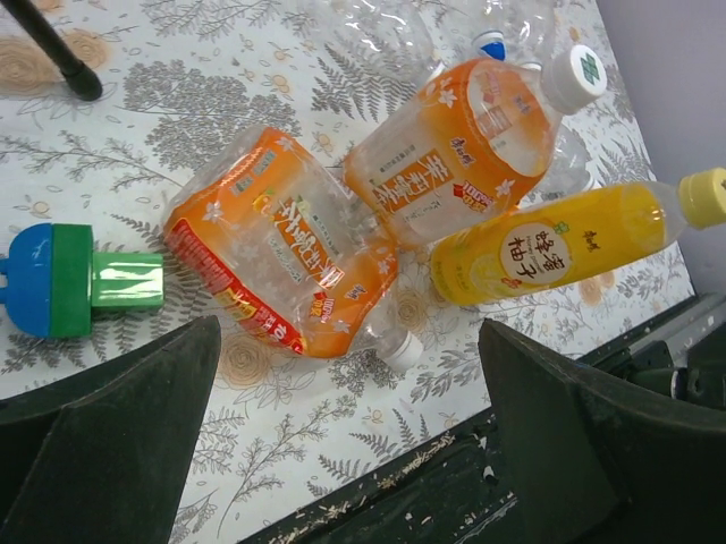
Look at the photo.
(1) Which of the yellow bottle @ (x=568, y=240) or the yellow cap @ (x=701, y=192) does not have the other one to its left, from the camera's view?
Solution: the yellow bottle
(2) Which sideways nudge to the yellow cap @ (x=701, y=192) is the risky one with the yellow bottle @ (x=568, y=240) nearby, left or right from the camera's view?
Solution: left
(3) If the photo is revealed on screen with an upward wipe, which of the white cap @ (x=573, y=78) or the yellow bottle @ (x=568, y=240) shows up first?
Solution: the yellow bottle
